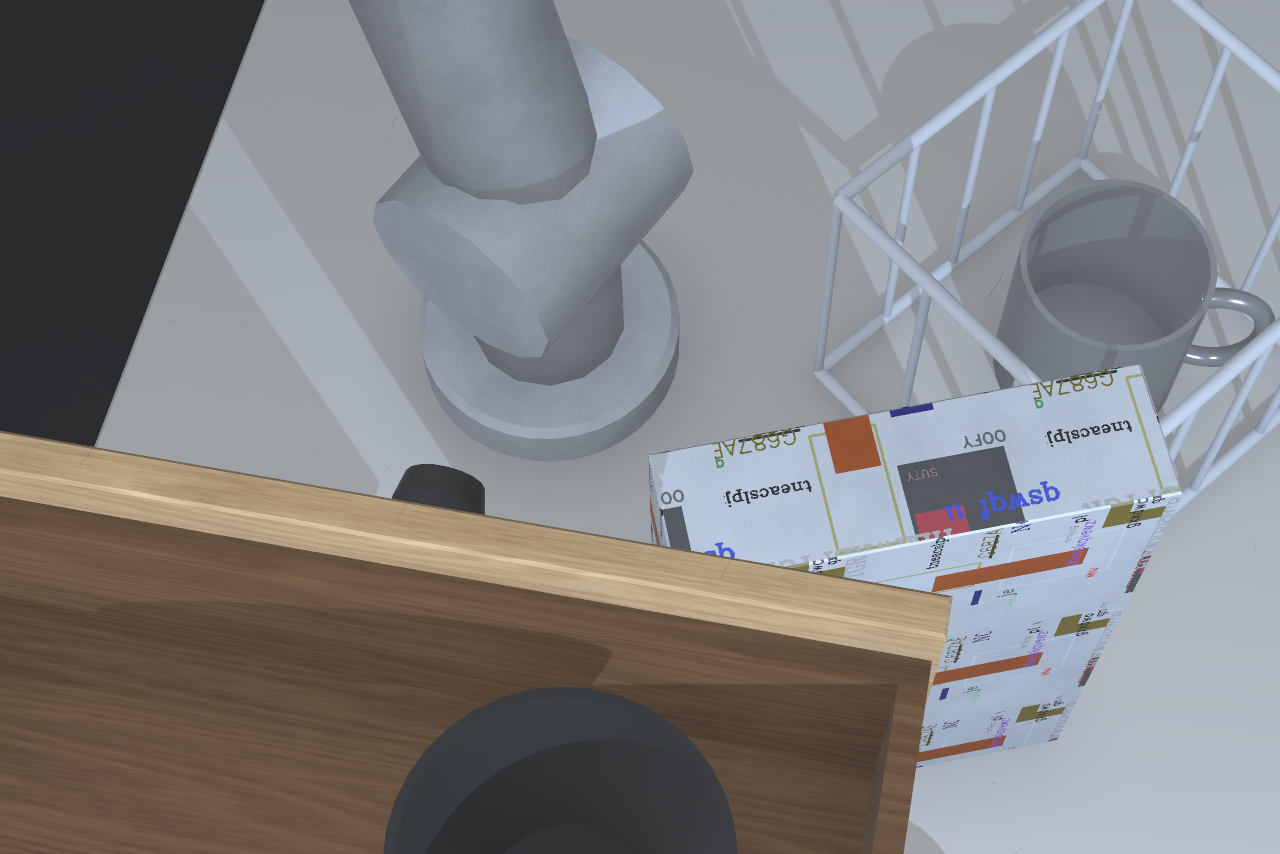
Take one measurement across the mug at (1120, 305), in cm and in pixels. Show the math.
True span ≈ 10.2 cm
Endpoints: (1038, 209), (1178, 372)
Span in pixels = √((1178 - 1038)² + (372 - 209)²) = 215 px
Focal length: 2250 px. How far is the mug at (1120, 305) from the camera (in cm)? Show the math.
Depth = focal length · true span / span in pixels = 2250 · 10.2 / 215 = 106.7 cm
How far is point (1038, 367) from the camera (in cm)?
107.7
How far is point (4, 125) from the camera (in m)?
2.287
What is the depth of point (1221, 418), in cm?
112.6
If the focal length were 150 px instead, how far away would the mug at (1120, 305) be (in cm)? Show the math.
Depth = focal length · true span / span in pixels = 150 · 10.2 / 215 = 7.1 cm
